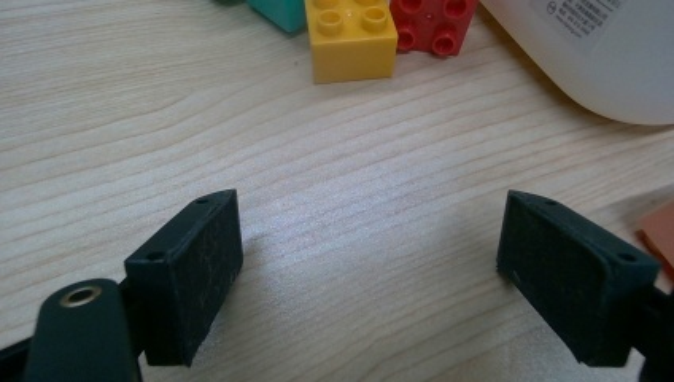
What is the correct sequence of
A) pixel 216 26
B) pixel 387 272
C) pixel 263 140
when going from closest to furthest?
pixel 387 272
pixel 263 140
pixel 216 26

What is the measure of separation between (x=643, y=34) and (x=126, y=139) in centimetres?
16.4

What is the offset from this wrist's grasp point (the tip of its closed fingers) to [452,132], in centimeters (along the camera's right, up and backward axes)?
(3.2, 2.9, -1.2)

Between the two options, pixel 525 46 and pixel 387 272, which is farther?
pixel 525 46

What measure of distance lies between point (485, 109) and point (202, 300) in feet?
0.385

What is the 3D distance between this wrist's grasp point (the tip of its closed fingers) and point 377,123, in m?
0.036

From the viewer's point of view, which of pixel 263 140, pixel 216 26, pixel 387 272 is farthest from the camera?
pixel 216 26

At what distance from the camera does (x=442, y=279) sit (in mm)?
100

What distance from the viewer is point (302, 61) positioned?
0.471ft

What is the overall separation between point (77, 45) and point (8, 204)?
7.7 cm

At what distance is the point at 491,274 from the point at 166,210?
0.335 ft

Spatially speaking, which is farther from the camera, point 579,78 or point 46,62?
point 46,62

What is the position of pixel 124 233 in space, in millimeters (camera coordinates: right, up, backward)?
(-66, -13, -107)

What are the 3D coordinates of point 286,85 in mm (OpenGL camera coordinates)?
(-20, 42, -137)

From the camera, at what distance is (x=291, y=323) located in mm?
94

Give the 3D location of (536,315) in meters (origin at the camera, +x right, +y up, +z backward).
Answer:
(0.055, -0.034, -0.095)

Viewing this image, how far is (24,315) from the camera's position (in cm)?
9.5

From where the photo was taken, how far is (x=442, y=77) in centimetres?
13.9

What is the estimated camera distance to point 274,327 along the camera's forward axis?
94 millimetres

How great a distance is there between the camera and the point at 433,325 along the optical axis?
94mm

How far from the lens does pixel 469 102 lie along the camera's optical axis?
13.3 cm

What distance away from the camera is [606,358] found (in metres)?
0.060

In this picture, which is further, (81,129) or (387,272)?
(81,129)

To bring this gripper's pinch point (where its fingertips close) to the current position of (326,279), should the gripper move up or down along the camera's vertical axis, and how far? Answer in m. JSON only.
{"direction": "down", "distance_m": 0.018}

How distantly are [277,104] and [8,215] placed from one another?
0.309ft

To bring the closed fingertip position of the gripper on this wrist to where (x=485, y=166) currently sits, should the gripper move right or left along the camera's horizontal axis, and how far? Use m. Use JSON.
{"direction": "right", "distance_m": 0.042}
